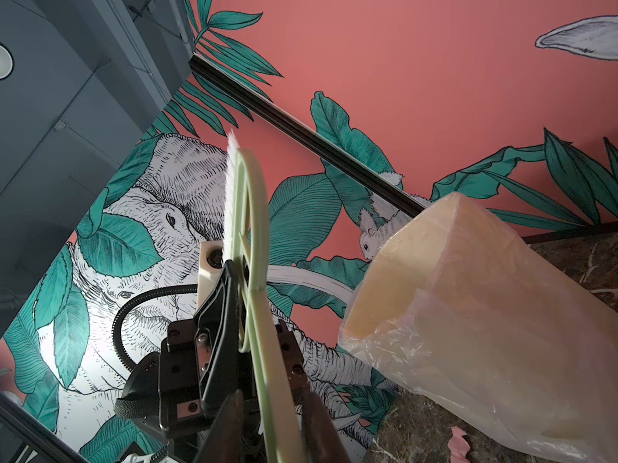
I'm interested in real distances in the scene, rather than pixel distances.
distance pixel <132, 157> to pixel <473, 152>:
83.4 cm
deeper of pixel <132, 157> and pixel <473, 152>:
Pixel <132, 157>
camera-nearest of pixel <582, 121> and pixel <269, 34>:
Pixel <582, 121>
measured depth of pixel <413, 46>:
48.1 cm
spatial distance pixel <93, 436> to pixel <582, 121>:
113.6 cm
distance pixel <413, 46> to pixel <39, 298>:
101.1 cm
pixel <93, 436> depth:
63.6 cm
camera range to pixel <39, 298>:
66.2 cm
